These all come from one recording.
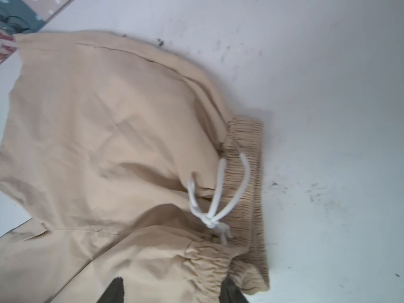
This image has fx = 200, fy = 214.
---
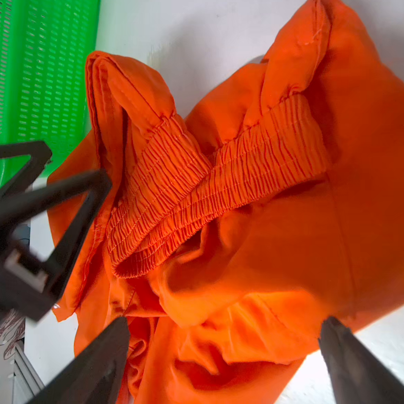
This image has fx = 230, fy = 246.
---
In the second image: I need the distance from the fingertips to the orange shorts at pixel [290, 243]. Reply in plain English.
The separation between the fingertips and the orange shorts at pixel [290, 243] measures 5.4 centimetres.

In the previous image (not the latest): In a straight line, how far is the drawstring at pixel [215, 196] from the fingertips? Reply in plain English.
Measured from the fingertips, the drawstring at pixel [215, 196] is 11.4 centimetres away.

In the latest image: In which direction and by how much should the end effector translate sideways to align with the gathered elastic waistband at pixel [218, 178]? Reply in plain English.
The lateral offset of the gathered elastic waistband at pixel [218, 178] from the gripper fingertips is 0.3 centimetres to the left.

